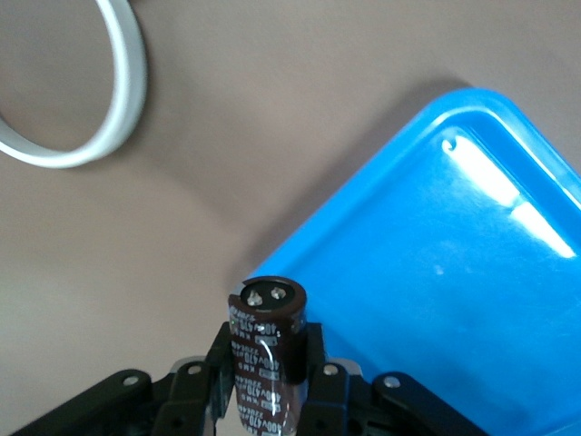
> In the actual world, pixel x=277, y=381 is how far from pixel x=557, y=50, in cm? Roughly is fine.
26
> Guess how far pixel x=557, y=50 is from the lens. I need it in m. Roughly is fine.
0.22
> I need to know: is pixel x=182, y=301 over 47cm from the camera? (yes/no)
No.
